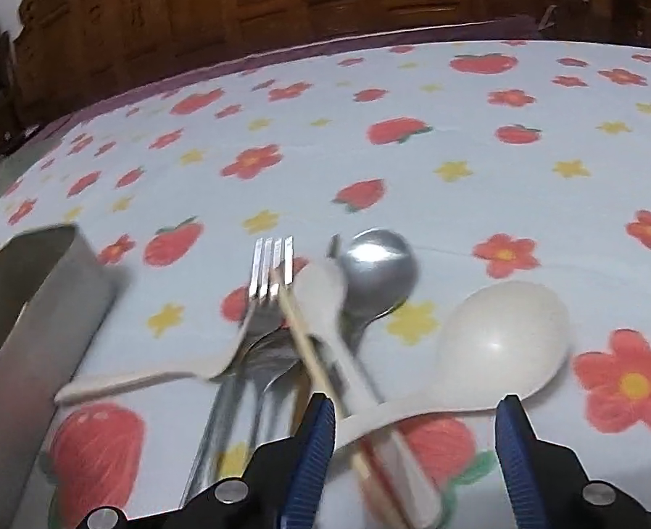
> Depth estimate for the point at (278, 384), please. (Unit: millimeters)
201 millimeters
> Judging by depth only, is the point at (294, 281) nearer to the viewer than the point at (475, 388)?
No
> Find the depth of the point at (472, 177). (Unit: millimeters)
284 millimeters
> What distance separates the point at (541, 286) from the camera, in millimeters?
169 millimeters
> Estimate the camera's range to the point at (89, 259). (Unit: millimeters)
266 millimeters
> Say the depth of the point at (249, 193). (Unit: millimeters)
340 millimeters
